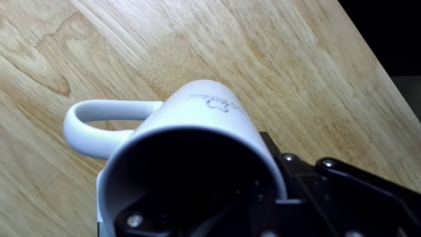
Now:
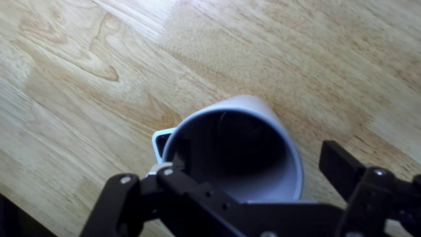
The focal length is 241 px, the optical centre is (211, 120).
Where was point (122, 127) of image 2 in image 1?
[55, 154]
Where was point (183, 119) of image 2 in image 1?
hidden
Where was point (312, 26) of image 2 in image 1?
[296, 102]
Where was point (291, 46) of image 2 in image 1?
[274, 113]
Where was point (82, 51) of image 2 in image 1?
[23, 44]
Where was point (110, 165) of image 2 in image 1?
[21, 198]
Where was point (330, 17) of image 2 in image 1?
[311, 98]
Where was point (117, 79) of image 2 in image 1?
[67, 94]
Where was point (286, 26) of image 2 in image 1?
[275, 94]
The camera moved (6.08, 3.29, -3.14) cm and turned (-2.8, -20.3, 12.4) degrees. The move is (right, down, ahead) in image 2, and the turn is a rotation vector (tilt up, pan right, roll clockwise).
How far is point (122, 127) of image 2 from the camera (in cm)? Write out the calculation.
In image 1: (55, 154)
Lens distortion: small
With the camera's turn undone = (55, 154) rotated by (2.8, 20.3, -12.4) degrees = (165, 158)
Parallax in x = 165 − 122 = 43 px
Pixels from centre = 165 − 211 = -46 px
Depth = (focal length × move right − pixels from centre × move ahead) / parallax = (241 × 6.08 − (-46) × (-3.14)) / 43 = (1465.28 − 144.44) / 43 = 1320.84 / 43 = 30.7 cm
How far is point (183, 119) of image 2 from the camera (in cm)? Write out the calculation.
In image 1: hidden, so can't triangulate
Estimated depth ≈ 28.0 cm
